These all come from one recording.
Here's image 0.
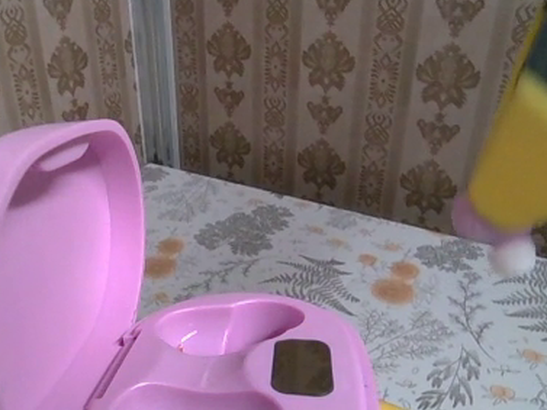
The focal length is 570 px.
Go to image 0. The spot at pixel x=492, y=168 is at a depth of 144 mm.
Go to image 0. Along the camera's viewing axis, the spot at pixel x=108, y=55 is 747 mm out.
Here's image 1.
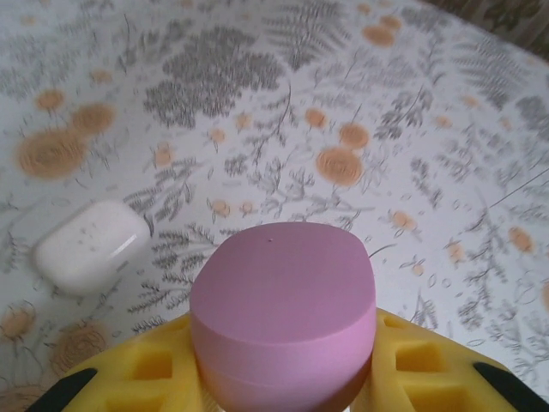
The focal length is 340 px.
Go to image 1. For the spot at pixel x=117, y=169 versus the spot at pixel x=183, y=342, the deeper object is the spot at pixel x=117, y=169.
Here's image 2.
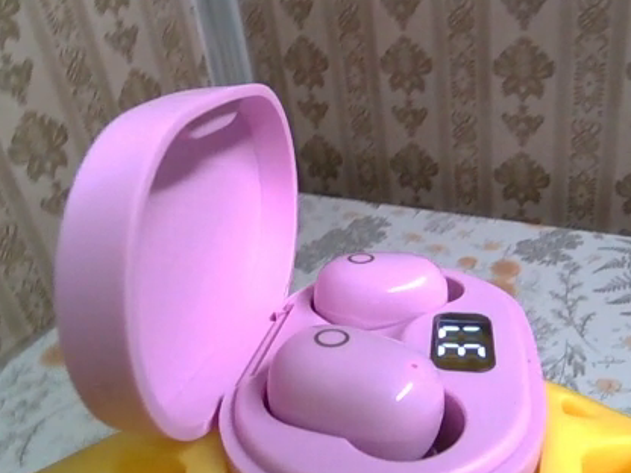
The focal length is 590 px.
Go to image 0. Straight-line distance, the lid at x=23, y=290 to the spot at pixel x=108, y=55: 730 mm.
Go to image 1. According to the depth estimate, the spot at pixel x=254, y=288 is 70 mm from the camera.
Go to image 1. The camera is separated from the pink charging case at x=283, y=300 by 67 mm.
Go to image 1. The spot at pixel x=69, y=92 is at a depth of 273 mm.
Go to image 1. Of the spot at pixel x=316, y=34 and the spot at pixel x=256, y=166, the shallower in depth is the spot at pixel x=256, y=166.
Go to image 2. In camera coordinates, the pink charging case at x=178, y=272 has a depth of 80 mm.
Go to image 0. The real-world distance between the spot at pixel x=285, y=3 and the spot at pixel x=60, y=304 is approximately 671 mm.
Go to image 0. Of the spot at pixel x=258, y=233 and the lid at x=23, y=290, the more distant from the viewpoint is the spot at pixel x=258, y=233.
